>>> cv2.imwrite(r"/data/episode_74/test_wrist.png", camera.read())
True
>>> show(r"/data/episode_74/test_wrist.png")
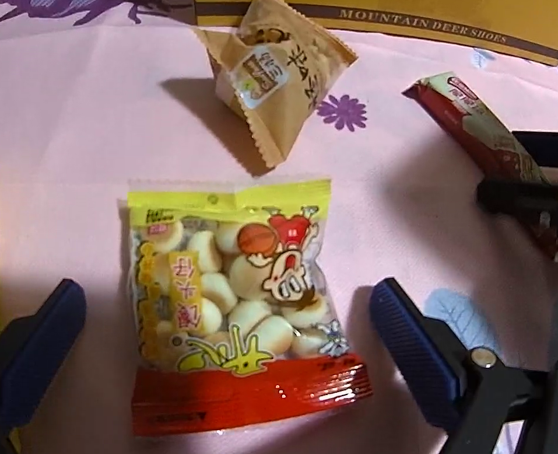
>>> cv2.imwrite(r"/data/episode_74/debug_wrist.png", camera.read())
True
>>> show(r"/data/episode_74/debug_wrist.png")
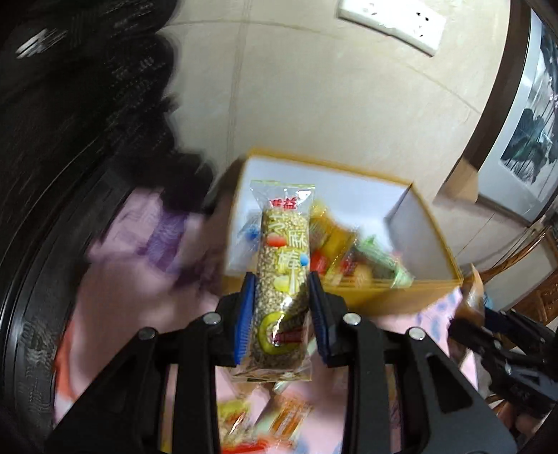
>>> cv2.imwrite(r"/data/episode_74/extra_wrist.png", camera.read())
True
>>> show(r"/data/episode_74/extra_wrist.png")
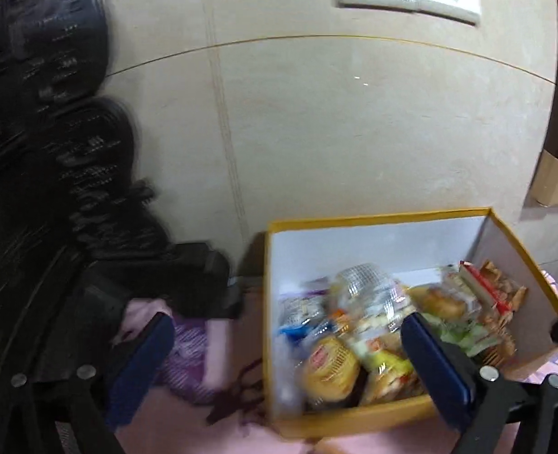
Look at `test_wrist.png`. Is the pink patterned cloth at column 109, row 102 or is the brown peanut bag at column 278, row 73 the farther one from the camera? The pink patterned cloth is the more distant one.
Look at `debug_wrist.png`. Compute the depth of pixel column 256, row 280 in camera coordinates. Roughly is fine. I'd say 12 cm.
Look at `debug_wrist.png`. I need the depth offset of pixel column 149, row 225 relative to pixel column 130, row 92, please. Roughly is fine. Looks like 13 cm.
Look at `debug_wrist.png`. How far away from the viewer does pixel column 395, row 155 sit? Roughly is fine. It's about 37 cm away.
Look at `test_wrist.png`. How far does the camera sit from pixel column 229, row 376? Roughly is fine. Around 9 cm.
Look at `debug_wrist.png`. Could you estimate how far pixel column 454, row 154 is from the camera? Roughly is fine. That's 34 cm.
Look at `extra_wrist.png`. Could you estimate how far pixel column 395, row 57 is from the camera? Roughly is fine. That's 24 cm.
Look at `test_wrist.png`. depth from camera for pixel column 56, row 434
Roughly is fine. 8 cm, roughly.
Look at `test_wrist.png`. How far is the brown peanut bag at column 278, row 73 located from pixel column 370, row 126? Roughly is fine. About 5 cm.
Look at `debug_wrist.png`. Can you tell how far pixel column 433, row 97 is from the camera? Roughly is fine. Looks like 26 cm.
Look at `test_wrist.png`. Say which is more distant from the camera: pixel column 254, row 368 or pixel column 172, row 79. I think pixel column 172, row 79.
